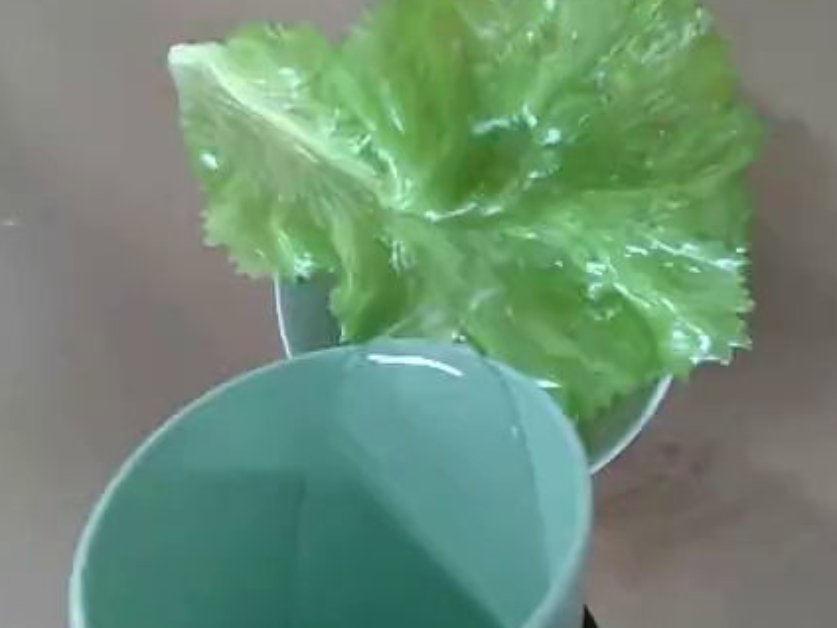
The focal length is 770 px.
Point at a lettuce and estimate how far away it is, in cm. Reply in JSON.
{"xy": [484, 230], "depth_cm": 19.0}
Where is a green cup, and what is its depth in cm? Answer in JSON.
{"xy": [334, 571], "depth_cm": 15.3}
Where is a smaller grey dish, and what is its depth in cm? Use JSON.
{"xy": [622, 427], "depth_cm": 18.7}
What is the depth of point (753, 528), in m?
0.221
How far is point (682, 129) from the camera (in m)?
0.166
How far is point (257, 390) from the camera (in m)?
0.136
